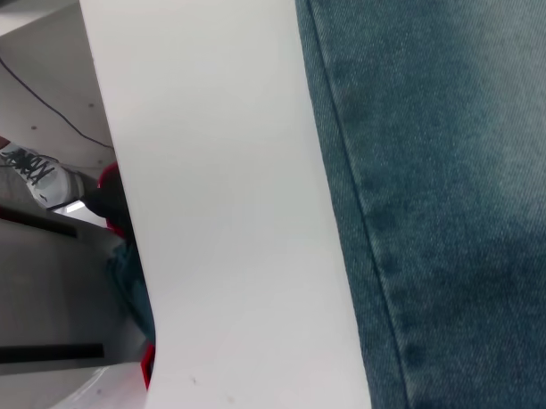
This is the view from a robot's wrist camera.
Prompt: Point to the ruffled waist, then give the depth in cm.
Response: not in the image

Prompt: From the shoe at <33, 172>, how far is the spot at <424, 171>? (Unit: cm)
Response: 78.6

